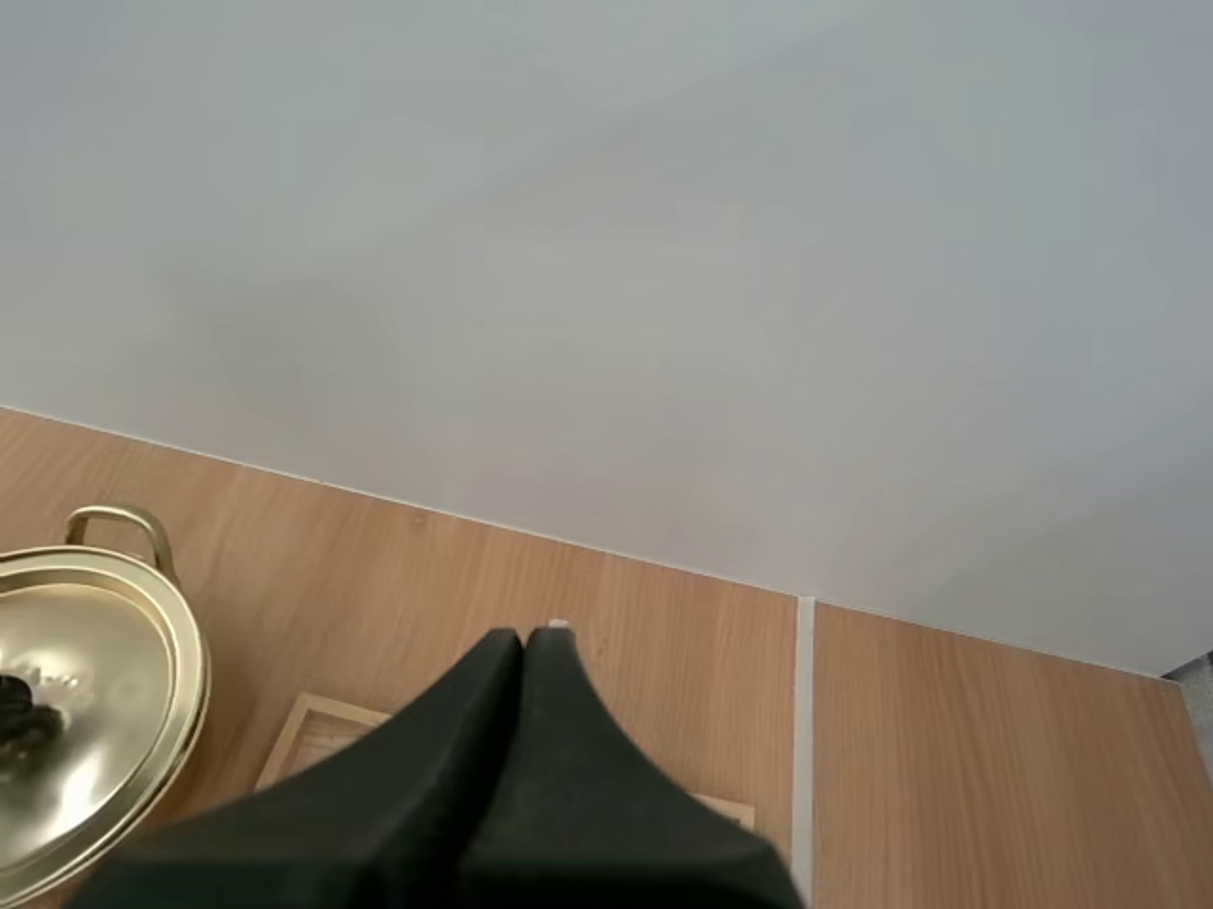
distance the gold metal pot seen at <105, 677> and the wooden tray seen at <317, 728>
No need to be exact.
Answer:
Roughly 109 mm.
